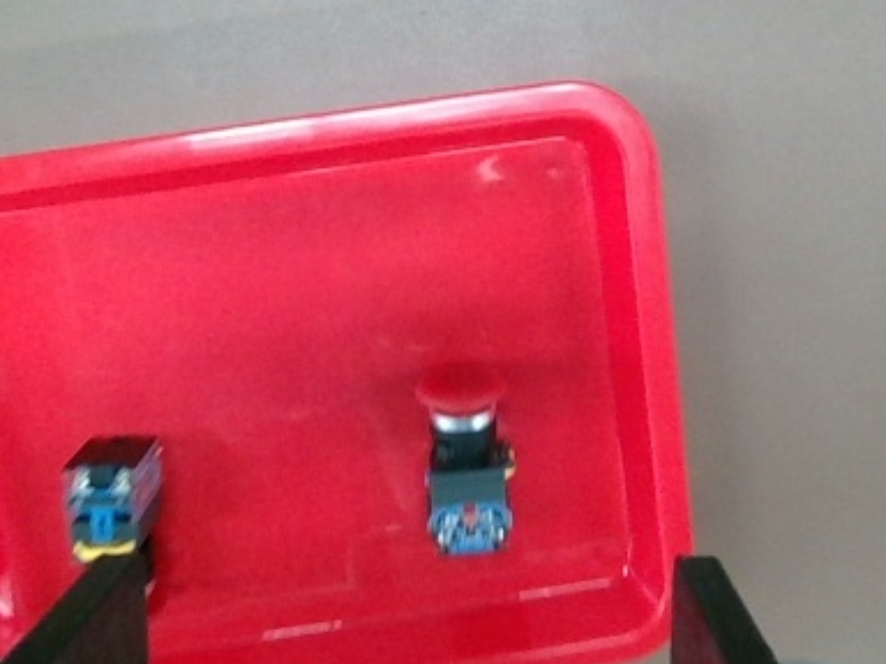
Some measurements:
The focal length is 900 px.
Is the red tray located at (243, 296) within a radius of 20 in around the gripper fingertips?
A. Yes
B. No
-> A.
